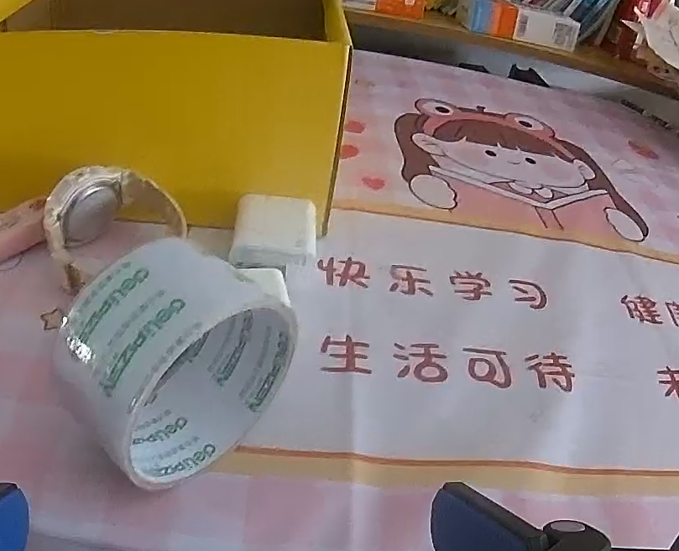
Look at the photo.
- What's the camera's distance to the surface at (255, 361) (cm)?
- 24.3 cm
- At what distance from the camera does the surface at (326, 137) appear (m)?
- 0.329 m
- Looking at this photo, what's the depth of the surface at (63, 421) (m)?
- 0.239 m
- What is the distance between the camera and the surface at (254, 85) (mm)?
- 308 mm
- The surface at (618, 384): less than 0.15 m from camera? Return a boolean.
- false
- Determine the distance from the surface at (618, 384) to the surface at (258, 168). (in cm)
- 22.9 cm
